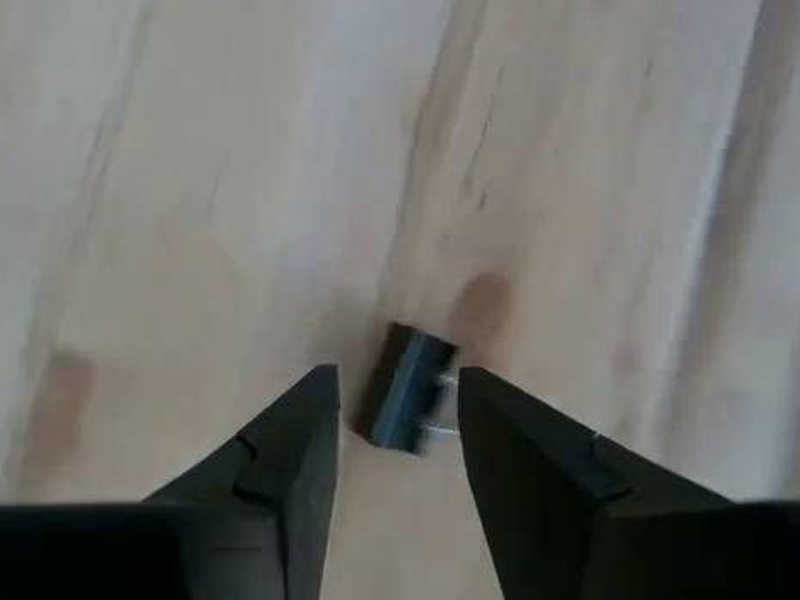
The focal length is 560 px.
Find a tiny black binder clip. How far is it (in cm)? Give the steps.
Position in the image: (407, 390)
Edges: (398, 450), (435, 336)
Size in the image = sqrt((435 - 398)^2 + (450 - 336)^2) = 120 px
Actual size ≈ 3.3 cm
Depth = focal length * actual size / size in the image = 560 * 3.3 / 120 = 15.4 cm
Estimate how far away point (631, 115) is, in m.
0.166
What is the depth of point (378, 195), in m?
0.154
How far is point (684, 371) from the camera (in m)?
0.168
